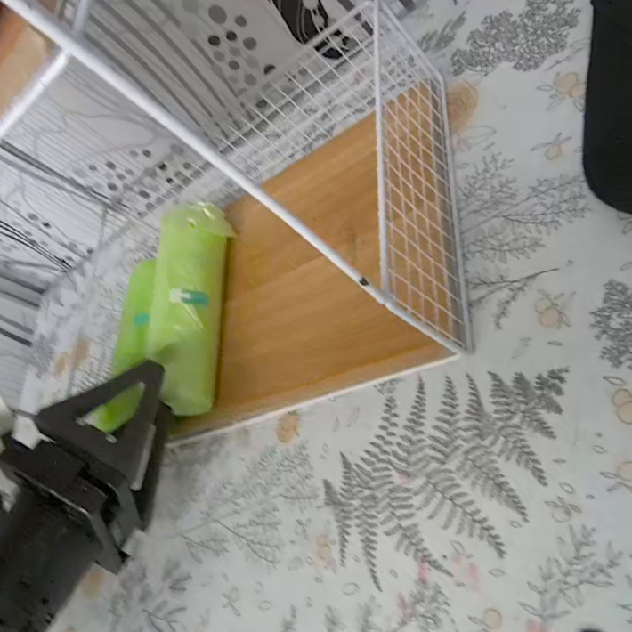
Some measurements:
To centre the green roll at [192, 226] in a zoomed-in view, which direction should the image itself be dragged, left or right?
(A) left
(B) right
(B) right
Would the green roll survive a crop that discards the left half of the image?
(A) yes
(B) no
(B) no
